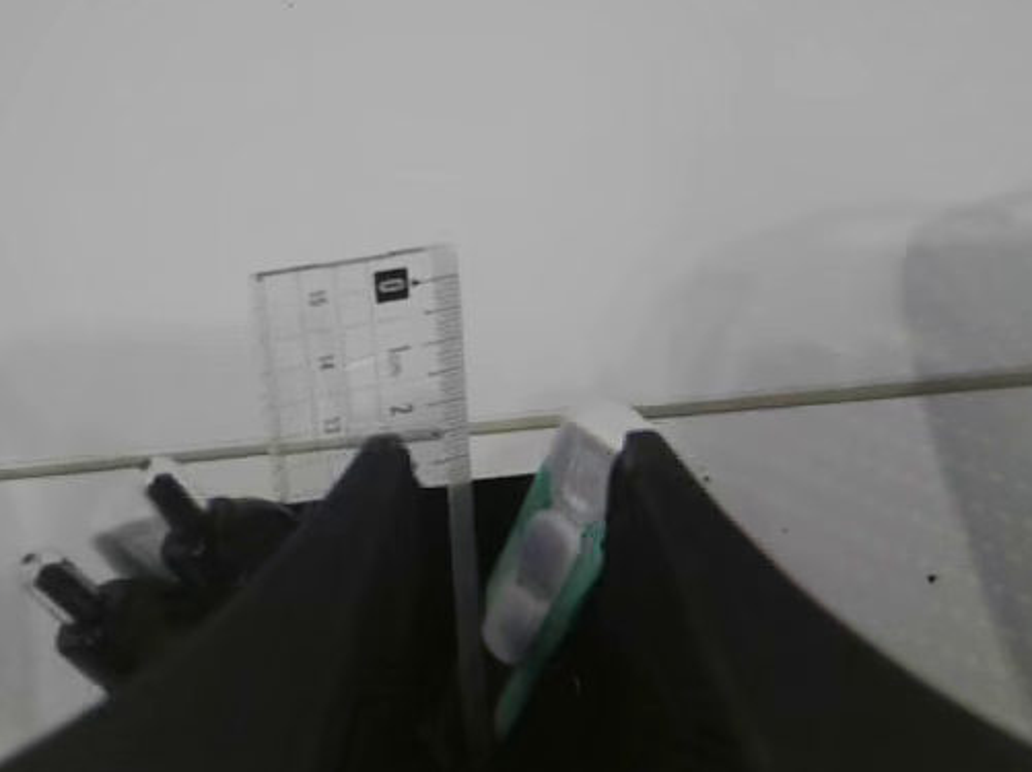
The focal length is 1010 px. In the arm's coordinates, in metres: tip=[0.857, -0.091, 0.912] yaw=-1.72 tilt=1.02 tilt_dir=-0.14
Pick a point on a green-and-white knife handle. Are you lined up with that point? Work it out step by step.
Green-and-white knife handle: at (542, 556)
Going straight down, the gripper lands at: (507, 568)
Gap right in the image: about 0.005 m
Gap up in the image: about 0.000 m
Image right, in the arm's axes = (cos(yaw), sin(yaw)) = (cos(-1.72), sin(-1.72)) = (-0.149, -0.989)
Image up, in the arm's axes = (-sin(yaw), cos(yaw)) = (0.989, -0.149)
Move = gap right * image right + gap up * image up = 0.005 * (-0.149, -0.989) + 0.000 * (0.989, -0.149) = (-0.001, -0.005) m
New position = tip + move = (0.857, -0.091) + (-0.001, -0.005) = (0.856, -0.096) m
Distance to move = sqrt((-0.001)^2 + (-0.005)^2) = 0.005 m
Lined up (within 0.02 m)? 0.005 < 0.02, so yes
